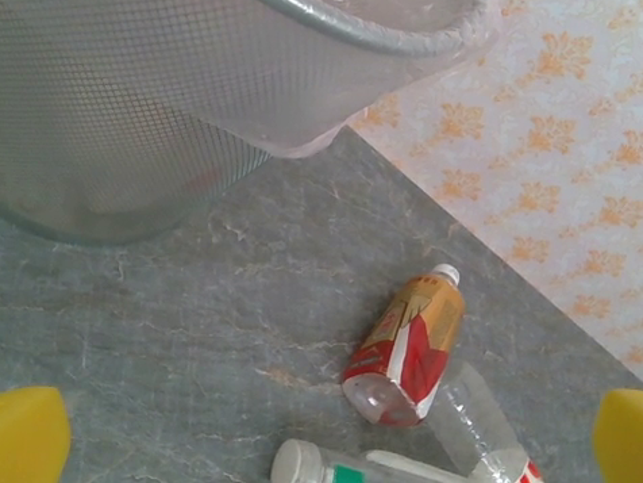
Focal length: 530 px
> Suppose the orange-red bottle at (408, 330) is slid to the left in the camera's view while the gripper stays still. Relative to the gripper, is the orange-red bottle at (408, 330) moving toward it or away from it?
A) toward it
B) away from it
A) toward it
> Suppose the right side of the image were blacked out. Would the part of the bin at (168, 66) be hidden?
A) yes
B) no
B) no
